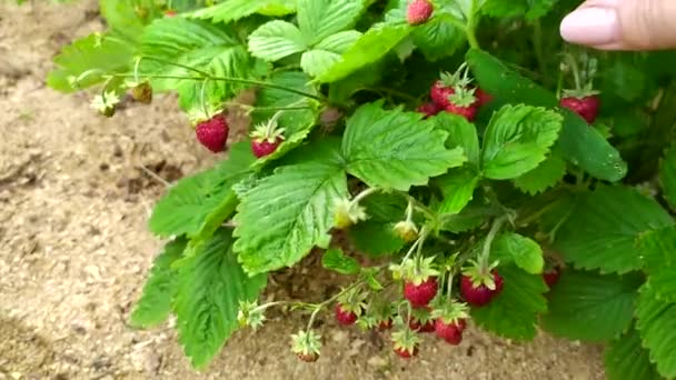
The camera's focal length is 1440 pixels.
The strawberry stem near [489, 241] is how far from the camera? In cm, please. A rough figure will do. It's roughly 44 cm from the lens.
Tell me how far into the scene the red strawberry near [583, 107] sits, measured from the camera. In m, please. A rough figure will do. That's 0.46 m.
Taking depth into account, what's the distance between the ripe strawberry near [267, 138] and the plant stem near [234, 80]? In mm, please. They're about 22 mm apart.
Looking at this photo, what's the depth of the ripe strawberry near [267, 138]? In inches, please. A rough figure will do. Estimated at 19 in.
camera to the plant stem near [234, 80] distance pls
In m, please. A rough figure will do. 0.47 m from the camera.
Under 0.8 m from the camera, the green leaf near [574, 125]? Yes.
